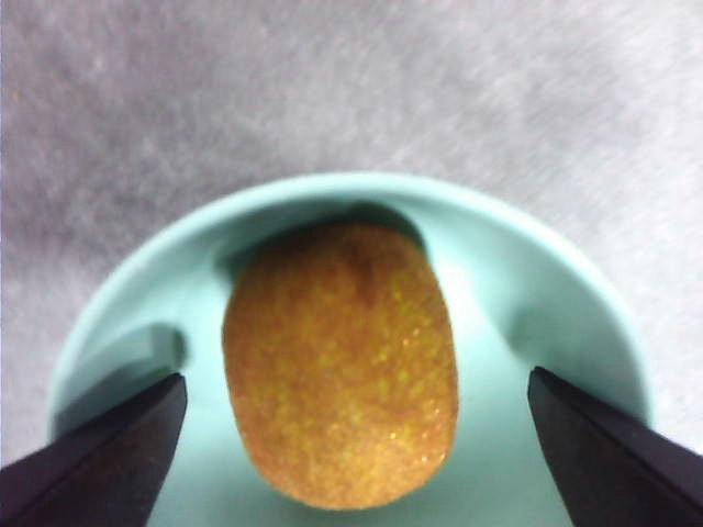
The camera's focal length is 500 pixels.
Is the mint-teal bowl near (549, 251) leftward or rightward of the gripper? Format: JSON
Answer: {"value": "right"}
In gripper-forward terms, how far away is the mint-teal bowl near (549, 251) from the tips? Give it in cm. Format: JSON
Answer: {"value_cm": 0.9}
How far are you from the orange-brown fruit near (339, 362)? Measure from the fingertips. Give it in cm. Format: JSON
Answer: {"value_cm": 2.3}
